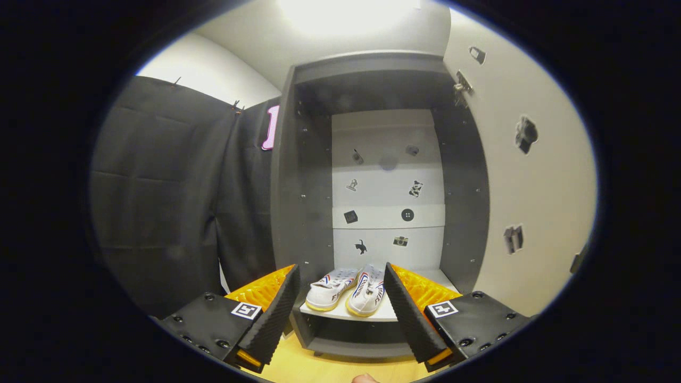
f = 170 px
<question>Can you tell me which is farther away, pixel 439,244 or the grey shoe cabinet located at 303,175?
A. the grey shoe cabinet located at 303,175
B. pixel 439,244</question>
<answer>B. pixel 439,244</answer>
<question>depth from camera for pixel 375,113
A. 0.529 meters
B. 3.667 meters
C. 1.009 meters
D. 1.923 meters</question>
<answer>A. 0.529 meters</answer>
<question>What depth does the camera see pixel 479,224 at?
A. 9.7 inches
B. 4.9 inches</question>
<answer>A. 9.7 inches</answer>
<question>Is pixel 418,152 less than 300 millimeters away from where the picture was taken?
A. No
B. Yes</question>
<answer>A. No</answer>
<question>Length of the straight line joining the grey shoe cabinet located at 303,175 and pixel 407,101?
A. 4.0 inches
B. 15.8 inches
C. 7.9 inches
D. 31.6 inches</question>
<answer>B. 15.8 inches</answer>
